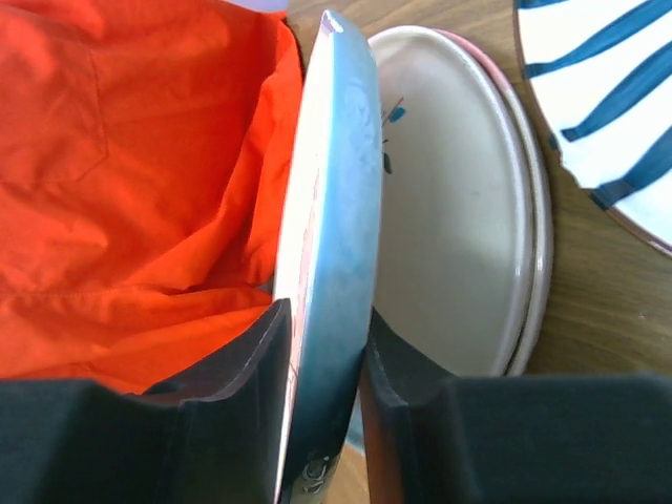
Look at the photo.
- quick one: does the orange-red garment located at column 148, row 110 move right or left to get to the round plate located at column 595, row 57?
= right
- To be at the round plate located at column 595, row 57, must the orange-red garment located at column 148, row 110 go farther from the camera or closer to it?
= closer
